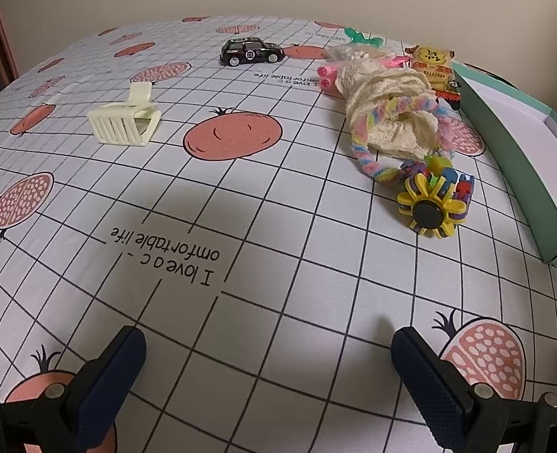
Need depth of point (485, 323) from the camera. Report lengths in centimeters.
11.5 cm

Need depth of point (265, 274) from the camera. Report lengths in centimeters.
13.1 cm

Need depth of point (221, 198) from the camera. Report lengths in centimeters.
16.0 cm

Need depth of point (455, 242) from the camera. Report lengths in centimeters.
14.5 cm

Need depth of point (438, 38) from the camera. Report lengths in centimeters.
42.5 cm

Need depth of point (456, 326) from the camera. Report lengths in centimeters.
11.4 cm

